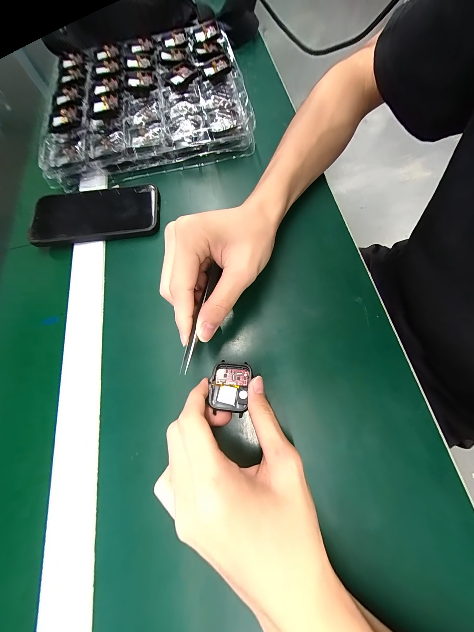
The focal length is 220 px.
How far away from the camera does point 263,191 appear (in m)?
0.215

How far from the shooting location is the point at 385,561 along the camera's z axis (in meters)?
0.160

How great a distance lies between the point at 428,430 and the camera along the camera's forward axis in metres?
0.188

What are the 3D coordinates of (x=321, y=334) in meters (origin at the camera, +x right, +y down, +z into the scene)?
(0.086, 0.019, 0.222)

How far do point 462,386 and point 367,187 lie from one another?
1.257 m

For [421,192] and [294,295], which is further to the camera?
[421,192]

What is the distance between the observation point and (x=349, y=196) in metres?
1.181

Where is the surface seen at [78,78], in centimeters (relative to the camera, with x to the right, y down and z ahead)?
(-24.5, -36.7, 33.7)

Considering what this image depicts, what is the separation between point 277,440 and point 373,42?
0.442m

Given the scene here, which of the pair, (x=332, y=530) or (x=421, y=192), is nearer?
(x=332, y=530)

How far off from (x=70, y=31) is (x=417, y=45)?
1.875 ft

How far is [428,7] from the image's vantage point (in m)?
0.207

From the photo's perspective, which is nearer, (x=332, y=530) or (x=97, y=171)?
(x=332, y=530)

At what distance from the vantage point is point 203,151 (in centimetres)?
30.0

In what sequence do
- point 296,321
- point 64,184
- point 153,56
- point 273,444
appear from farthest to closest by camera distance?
point 153,56, point 64,184, point 296,321, point 273,444

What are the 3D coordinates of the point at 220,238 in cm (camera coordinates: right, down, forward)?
(-1.3, -6.2, 17.6)

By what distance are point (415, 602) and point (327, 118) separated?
1.416 feet

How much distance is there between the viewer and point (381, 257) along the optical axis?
0.431 m

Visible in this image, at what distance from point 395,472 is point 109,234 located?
382 mm

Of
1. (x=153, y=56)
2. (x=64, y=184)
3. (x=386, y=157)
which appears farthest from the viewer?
(x=386, y=157)

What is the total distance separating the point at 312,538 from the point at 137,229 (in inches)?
12.76

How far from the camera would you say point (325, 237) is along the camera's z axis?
10.16 inches

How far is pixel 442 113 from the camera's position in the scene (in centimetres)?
26.0
